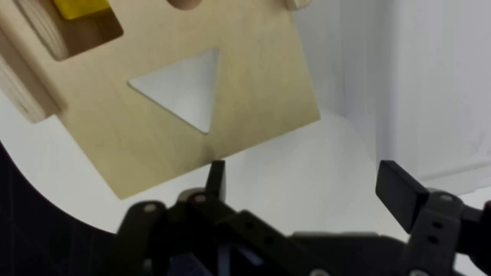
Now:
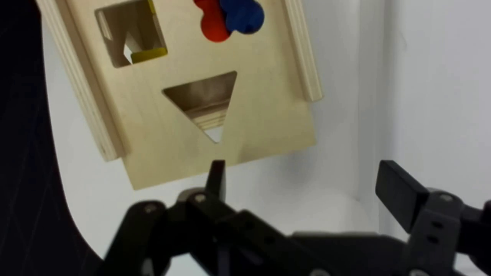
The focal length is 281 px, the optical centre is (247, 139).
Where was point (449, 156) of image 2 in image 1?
[455, 46]
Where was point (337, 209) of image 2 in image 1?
[324, 128]
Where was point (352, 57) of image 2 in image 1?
out of view
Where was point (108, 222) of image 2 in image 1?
[73, 178]
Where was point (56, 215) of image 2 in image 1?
hidden
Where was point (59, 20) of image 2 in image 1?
out of view
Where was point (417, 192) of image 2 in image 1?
on the gripper
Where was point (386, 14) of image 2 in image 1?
out of view
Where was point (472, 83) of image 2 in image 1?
out of view
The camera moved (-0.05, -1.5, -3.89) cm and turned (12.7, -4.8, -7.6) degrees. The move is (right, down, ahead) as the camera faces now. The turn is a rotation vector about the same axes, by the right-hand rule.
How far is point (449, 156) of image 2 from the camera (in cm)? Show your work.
Match in image 1: (455, 46)
Lens distortion: small
With the camera's turn undone = (455, 46) rotated by (-12.7, 4.8, 7.6) degrees = (492, 137)
Disparity in x = 492 - 449 = 43 px
Pixels from centre = 492 - 247 = 245 px
Depth = (focal length · move right - pixels from centre · move ahead) / disparity = (281 · (-0.05) - 245 · (-3.89)) / 43 = (-14.05 - (-953.05)) / 43 = 939 / 43 = 21.8 cm
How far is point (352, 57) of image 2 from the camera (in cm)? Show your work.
Match in image 1: out of view, so can't triangulate
Depth ≈ 29.6 cm
